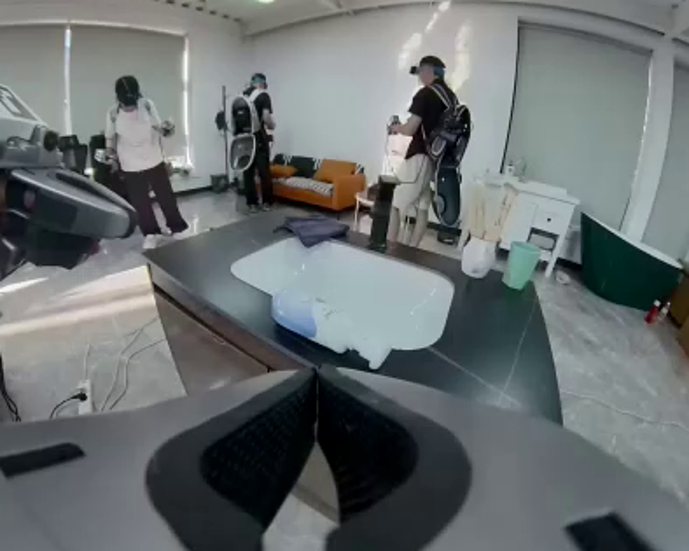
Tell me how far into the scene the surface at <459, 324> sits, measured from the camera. That's 43.3 cm.
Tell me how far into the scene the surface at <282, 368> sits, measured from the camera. That's 37.2 cm.
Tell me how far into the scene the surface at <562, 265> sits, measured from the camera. That's 250.8 cm.
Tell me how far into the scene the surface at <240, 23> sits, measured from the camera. That's 284.0 cm.
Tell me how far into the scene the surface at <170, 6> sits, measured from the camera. That's 196.0 cm.
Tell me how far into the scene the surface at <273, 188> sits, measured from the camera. That's 338.8 cm.
